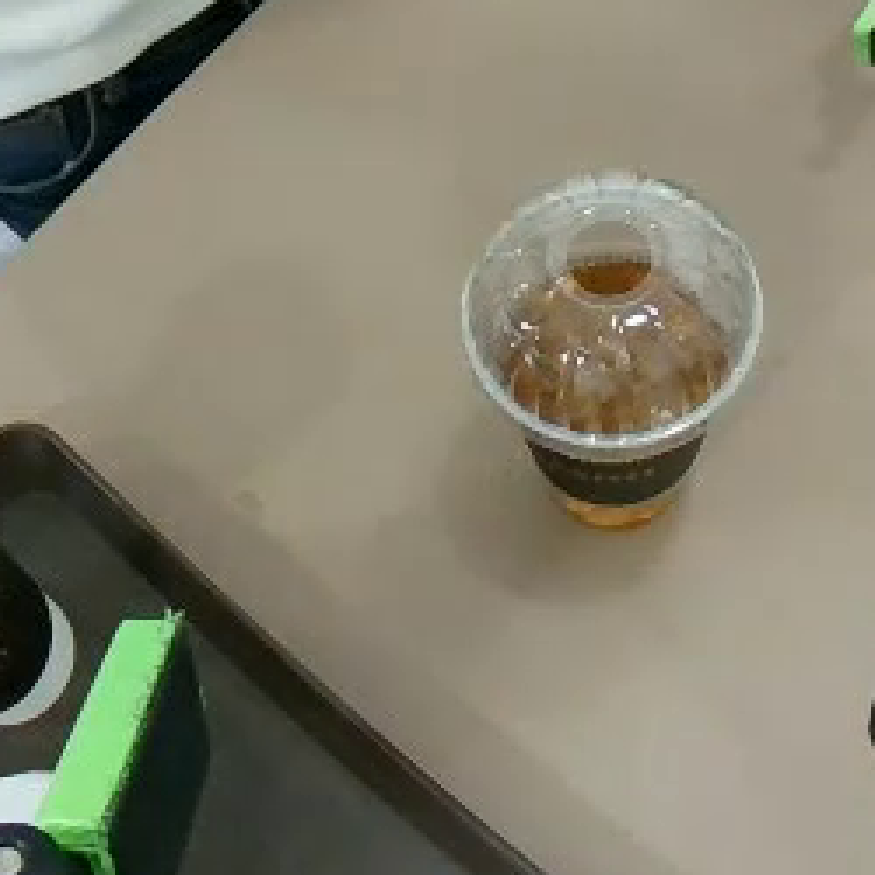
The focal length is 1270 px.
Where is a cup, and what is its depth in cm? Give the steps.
Location: (610, 313)
Endpoints: (478, 267), (721, 406)
Span in the image = sqrt((721 - 478)^2 + (406 - 267)^2) = 280 px
Actual span: about 8.8 cm
Distance = focal length * actual span / span in the image = 1270 * 8.8 / 280 = 39.9 cm
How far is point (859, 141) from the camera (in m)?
0.546
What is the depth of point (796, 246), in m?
0.531
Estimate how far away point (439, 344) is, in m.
0.551
